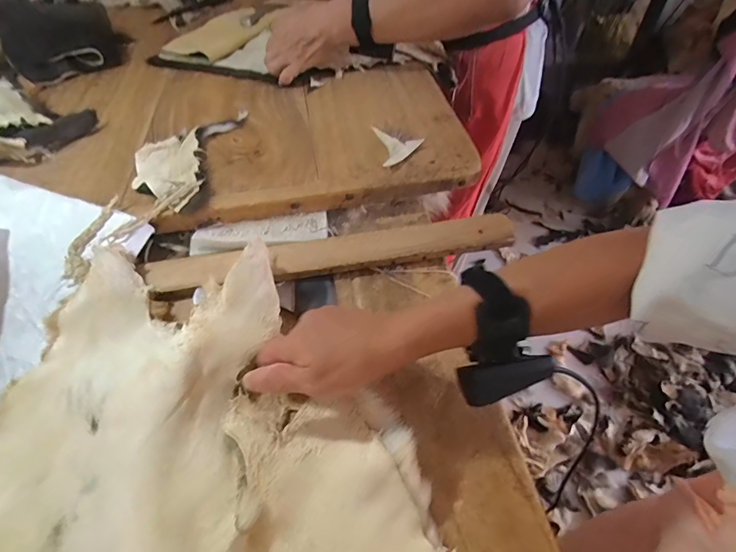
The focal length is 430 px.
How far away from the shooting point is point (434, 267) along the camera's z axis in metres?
0.46

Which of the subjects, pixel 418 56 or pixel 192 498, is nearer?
pixel 192 498

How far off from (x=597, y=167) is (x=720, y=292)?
4.620 feet

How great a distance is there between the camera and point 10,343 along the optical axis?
0.40 metres

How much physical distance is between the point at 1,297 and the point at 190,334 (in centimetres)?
22.2

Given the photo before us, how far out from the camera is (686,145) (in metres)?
1.37

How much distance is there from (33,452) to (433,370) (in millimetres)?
323

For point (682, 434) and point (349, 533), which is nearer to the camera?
point (349, 533)

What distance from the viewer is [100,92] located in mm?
674

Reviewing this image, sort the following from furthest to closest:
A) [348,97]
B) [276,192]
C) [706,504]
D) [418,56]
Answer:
[418,56], [348,97], [276,192], [706,504]

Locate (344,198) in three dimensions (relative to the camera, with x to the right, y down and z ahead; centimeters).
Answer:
(-2.7, -8.9, 49.1)

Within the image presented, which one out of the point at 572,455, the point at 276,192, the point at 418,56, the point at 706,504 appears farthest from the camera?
the point at 572,455

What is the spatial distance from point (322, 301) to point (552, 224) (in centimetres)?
157.4

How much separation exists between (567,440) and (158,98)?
1.26 m

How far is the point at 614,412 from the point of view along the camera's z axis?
127.1 cm

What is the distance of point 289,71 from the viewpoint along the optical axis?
2.126 feet

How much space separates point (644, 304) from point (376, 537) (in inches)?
9.08

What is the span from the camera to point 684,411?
121.5 cm

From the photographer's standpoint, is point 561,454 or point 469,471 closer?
point 469,471

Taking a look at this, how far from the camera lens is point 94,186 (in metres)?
0.51

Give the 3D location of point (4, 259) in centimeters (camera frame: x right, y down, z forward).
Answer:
(-37.3, -1.7, 43.8)

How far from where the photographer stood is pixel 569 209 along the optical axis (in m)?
1.79

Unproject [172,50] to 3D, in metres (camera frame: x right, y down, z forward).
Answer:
(-0.336, -0.388, 0.735)
